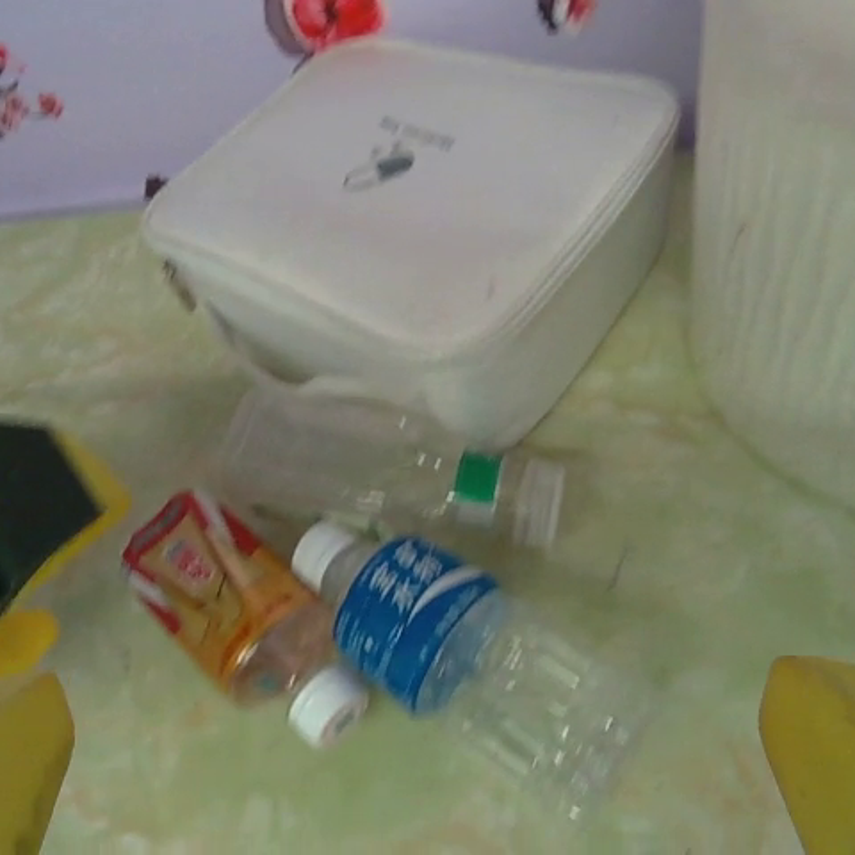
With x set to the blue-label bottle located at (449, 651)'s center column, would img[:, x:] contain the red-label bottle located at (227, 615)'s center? No.
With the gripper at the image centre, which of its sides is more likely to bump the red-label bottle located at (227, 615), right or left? Left.
